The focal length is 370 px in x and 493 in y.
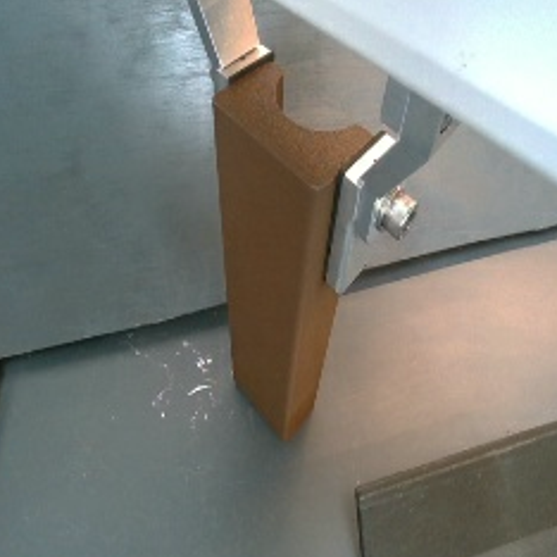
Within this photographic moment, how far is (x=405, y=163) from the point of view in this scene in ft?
0.343

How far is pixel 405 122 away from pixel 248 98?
0.200 ft

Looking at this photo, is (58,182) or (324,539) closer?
(324,539)

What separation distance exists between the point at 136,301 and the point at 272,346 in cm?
11.6

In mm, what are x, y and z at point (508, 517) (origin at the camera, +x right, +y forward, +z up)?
(116, 187, -91)

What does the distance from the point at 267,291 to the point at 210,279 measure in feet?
0.337

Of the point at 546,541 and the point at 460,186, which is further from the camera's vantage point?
the point at 460,186

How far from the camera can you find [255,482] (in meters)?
0.211

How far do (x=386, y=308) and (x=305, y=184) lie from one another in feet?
0.579

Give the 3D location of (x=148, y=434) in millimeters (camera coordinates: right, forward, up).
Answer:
(-80, 225, -72)

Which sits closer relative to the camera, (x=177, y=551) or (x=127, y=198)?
(x=177, y=551)

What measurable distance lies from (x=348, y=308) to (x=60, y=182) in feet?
0.682

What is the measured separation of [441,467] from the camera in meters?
0.179

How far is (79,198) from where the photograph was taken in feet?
0.802

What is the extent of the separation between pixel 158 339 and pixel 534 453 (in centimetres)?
22.7

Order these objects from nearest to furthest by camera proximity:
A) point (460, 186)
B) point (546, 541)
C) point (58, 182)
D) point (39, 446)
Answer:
1. point (546, 541)
2. point (39, 446)
3. point (58, 182)
4. point (460, 186)

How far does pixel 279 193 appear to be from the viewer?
128 millimetres

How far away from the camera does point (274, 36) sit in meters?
0.263

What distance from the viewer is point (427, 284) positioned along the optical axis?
11.21 inches

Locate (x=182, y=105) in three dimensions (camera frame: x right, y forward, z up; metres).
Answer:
(-0.066, 0.253, 0.088)

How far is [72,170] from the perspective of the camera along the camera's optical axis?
243mm

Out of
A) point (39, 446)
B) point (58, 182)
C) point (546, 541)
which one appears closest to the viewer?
point (546, 541)

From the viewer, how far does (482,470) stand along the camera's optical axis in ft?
0.595
